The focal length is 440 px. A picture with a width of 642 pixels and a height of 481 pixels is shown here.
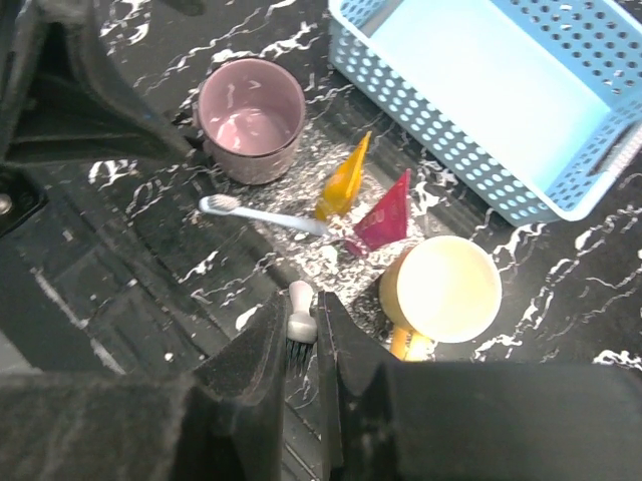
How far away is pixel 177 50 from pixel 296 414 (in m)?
0.386

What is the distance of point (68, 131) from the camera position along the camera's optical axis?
16.1 cm

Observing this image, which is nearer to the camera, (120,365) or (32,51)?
(32,51)

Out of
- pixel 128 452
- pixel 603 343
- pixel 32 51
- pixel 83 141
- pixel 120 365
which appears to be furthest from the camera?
pixel 603 343

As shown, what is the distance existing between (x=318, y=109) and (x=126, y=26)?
21.8cm

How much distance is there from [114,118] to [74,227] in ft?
0.965

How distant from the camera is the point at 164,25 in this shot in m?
0.453

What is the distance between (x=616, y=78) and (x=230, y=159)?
1.377 feet

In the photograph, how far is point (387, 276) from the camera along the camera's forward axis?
359mm

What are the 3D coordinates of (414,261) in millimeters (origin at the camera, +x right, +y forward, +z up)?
(71, 335, -16)

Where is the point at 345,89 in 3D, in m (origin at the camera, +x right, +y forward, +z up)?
(0.026, 0.465, 0.161)

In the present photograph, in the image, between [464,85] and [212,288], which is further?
[464,85]

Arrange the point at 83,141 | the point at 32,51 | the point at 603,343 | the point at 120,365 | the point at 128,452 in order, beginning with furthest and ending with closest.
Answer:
the point at 603,343
the point at 120,365
the point at 83,141
the point at 32,51
the point at 128,452

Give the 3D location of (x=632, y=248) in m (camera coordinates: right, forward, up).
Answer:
(0.336, 0.474, -0.008)

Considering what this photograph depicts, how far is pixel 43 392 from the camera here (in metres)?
0.032

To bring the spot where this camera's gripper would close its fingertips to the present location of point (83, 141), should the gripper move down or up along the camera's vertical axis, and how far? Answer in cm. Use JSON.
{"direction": "up", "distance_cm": 6.0}

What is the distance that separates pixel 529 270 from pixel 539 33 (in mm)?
266

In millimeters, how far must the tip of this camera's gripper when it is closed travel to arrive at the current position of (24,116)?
115

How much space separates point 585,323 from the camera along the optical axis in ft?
1.484

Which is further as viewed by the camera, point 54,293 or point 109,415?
point 54,293

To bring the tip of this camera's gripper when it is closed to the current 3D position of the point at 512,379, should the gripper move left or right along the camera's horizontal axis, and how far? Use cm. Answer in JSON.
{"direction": "right", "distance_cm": 2.7}

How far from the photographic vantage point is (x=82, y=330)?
391 millimetres

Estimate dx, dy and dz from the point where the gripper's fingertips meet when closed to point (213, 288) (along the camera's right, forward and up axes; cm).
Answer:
(-9.1, 26.4, -2.6)

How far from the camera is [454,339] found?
0.324m

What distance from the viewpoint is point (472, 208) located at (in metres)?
0.459

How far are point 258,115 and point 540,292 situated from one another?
34.0cm

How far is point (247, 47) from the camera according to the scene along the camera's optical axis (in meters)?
0.460
